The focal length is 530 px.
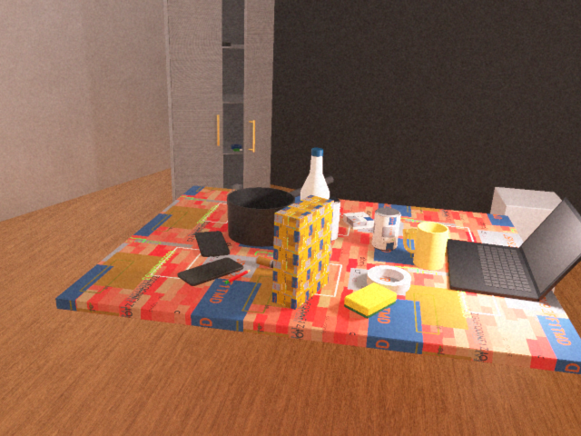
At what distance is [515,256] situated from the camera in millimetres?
1471

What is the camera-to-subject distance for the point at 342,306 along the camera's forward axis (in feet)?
3.963

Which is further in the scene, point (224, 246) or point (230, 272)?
point (224, 246)

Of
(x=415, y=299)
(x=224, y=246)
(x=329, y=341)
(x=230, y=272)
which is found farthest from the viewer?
(x=224, y=246)

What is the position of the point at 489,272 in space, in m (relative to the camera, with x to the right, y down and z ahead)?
(0.530, 0.144, 1.373)

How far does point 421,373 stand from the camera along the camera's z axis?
207.4 centimetres

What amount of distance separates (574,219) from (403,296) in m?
0.502

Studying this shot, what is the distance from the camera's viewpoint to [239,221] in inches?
58.84

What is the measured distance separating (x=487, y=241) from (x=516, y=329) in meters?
0.510

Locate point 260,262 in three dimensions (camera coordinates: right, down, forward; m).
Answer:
(-0.077, 0.115, 1.384)

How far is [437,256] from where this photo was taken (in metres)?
1.388

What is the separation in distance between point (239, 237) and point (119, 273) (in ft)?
1.133

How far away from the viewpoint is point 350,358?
7.080ft

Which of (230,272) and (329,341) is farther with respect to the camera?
(230,272)

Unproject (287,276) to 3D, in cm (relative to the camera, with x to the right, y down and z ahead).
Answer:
(-0.7, 13.0, 117.1)

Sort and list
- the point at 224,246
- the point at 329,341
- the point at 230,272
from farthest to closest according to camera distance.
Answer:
1. the point at 224,246
2. the point at 230,272
3. the point at 329,341

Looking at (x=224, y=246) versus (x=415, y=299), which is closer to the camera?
(x=415, y=299)

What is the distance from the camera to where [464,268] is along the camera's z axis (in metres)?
1.390

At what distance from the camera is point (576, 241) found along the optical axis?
1.246 meters

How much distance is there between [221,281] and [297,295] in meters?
0.226

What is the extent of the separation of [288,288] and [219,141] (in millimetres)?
1820

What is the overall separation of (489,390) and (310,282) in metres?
1.173

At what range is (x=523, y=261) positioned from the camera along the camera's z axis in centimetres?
144.6
